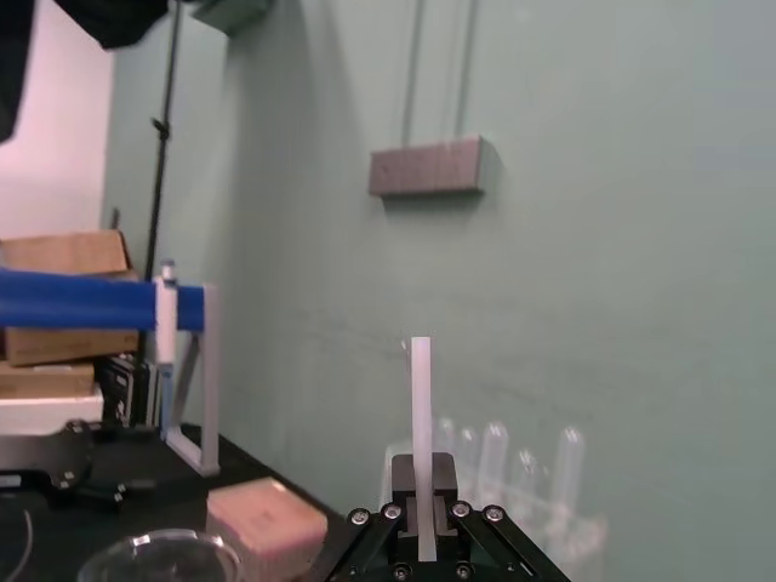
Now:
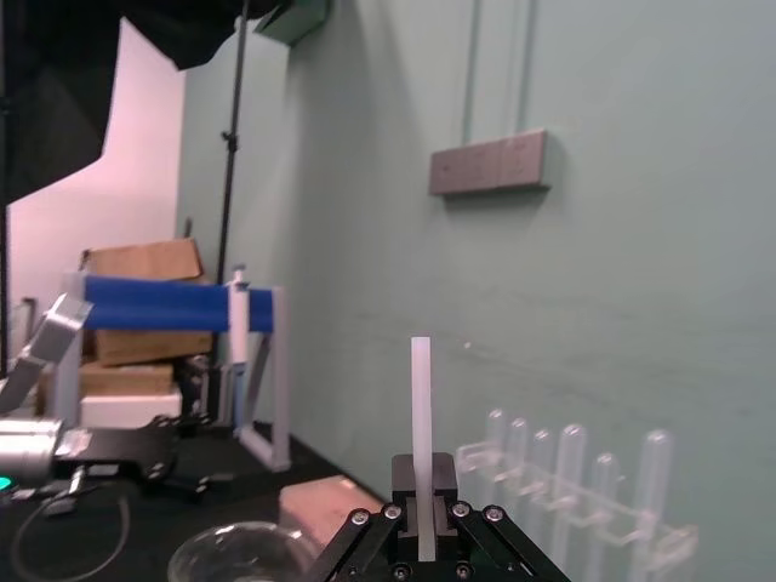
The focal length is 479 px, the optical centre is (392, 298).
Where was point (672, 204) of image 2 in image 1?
[596, 213]
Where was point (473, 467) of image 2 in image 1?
hidden
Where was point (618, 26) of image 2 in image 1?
[551, 41]
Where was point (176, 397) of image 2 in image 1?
[98, 398]
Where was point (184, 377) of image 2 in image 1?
[109, 377]
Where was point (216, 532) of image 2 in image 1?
[132, 543]
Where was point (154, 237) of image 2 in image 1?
[75, 227]
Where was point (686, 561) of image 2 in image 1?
[596, 551]
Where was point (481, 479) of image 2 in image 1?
hidden
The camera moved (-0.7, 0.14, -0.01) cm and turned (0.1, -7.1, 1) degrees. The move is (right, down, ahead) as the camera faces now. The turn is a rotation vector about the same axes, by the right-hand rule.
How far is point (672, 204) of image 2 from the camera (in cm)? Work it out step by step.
In image 1: (596, 213)
Lens distortion: small
Corrected for the turn = (596, 213) rotated by (-0.1, 7.1, -1) degrees = (669, 204)
Disparity in x = 669 - 672 = -3 px, too small to triangulate
Depth ≈ 65.3 cm
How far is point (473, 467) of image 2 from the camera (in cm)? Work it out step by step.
In image 1: hidden, so can't triangulate
Depth ≈ 36.8 cm
